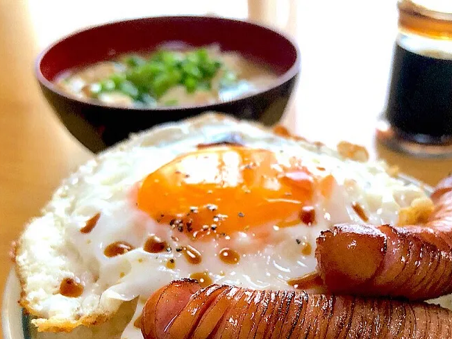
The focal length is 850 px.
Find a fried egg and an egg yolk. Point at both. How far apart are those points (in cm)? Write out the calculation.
Fried egg: pixel (191, 221), depth ~ 23.9 cm
Egg yolk: pixel (229, 190), depth ~ 24.5 cm
Offset in the image plane ~ 1.4 cm
Depth offset = 24.5 - 23.9 = 0.6 cm
Total distance = sqrt(offset in the image plane**2 + depth offset**2) = sqrt(1.4**2 + 0.6**2) = 1.5 cm
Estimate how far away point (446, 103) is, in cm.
34.4
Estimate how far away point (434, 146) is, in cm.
35.5
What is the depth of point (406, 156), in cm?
35.6
